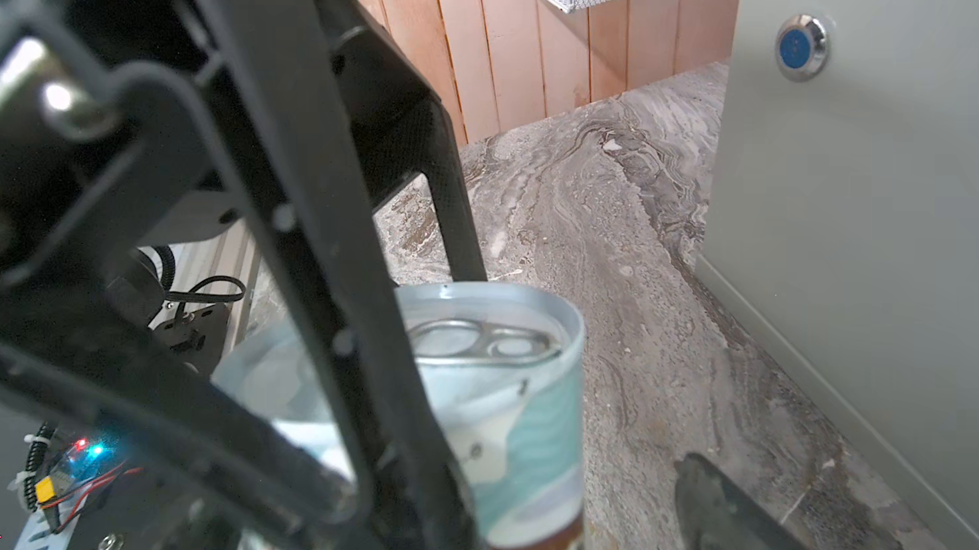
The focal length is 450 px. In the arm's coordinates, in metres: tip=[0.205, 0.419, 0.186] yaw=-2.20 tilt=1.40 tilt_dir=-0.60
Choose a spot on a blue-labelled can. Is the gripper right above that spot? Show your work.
Blue-labelled can: at (517, 456)
Spot straight below the gripper: (452, 479)
Gap right in the image ≈ 0.016 m
Gap up in the image ≈ -0.013 m (as if seen from straight overhead; perspective puts the point's pixel above the landing spot)
Image right, in the arm's axes = (cos(yaw), sin(yaw)) = (cos(-2.20), sin(-2.20)) = (-0.589, -0.808)
Image up, in the arm's axes = (-sin(yaw), cos(yaw)) = (0.808, -0.589)
Move = gap right × image right + gap up × image up = 0.016 × (-0.589, -0.808) + (-0.013) × (0.808, -0.589) = (-0.020, -0.005) m
New position = tip + move = (0.205, 0.419) + (-0.020, -0.005) = (0.185, 0.414) m
Distance to move = √((-0.020)² + (-0.005)²) = 0.021 m
Lined up (within 0.02 m)? 0.021 ≥ 0.02, so no
